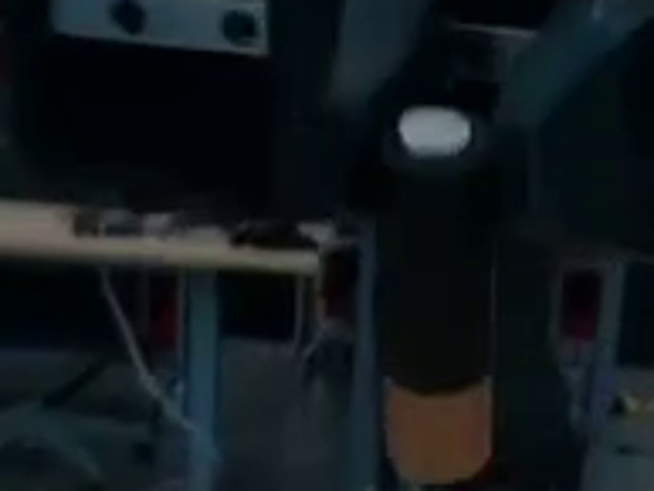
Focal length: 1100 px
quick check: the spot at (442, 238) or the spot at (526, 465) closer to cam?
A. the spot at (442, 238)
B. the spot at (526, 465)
A
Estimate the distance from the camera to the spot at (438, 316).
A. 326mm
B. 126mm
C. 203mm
B
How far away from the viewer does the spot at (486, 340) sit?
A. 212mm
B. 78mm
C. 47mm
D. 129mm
D
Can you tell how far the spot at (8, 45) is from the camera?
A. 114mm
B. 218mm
B
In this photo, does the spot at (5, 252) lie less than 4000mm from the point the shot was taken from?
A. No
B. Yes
B
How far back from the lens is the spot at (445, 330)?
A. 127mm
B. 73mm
A
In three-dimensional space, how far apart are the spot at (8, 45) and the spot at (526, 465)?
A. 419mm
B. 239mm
A
